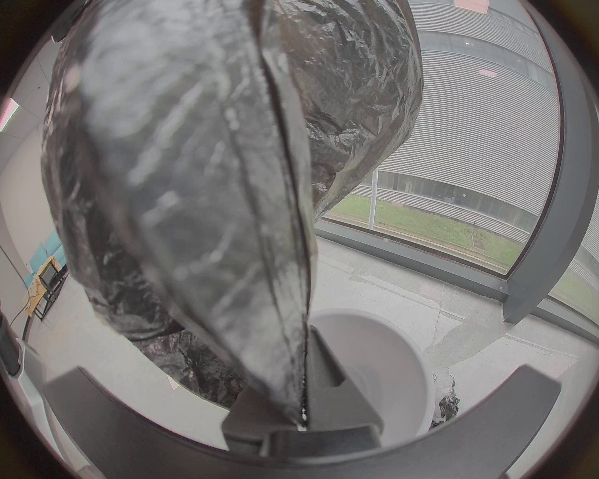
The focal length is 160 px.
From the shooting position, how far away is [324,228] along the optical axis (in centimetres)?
70.1

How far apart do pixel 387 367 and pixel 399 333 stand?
8.6 centimetres

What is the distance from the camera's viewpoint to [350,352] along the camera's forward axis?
255 millimetres

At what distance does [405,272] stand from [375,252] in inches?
5.05

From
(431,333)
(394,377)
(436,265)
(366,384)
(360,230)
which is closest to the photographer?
(394,377)

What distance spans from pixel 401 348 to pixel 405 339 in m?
0.018

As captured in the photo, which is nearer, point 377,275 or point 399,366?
point 399,366

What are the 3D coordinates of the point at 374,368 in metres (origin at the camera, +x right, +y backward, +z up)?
(0.135, -0.227, -0.229)

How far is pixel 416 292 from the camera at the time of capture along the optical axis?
0.431 metres

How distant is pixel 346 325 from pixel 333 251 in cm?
42.8

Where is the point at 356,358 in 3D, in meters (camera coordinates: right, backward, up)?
(0.108, -0.254, -0.222)

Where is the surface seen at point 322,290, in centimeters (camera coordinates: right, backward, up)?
(7.5, -51.2, -16.3)

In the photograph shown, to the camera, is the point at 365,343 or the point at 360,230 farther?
the point at 360,230

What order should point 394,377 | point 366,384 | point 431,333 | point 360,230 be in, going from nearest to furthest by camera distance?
point 394,377
point 366,384
point 431,333
point 360,230

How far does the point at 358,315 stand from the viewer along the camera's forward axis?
8.43 inches

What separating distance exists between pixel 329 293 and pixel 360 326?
281 millimetres

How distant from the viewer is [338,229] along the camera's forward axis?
677 mm

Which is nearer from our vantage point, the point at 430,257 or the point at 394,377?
the point at 394,377

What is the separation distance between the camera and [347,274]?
54.3 cm

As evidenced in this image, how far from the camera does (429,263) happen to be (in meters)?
0.455

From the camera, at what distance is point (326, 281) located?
0.538 meters

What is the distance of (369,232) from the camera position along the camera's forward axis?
63.2cm

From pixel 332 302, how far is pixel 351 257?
20.8cm
